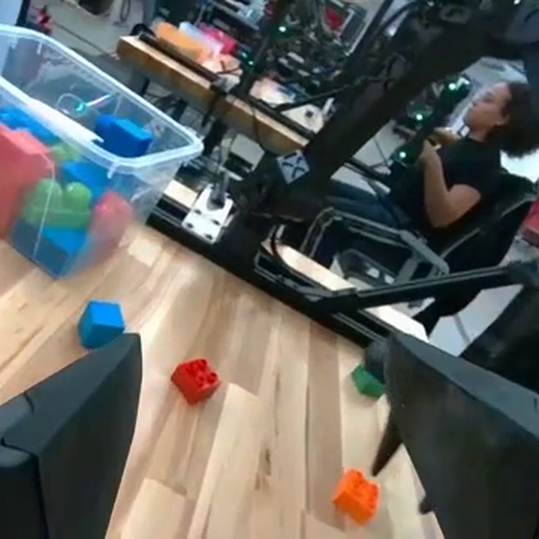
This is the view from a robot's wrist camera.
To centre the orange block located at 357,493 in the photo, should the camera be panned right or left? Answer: Right
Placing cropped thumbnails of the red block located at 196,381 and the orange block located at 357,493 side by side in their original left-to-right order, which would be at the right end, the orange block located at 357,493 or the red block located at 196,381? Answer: The orange block
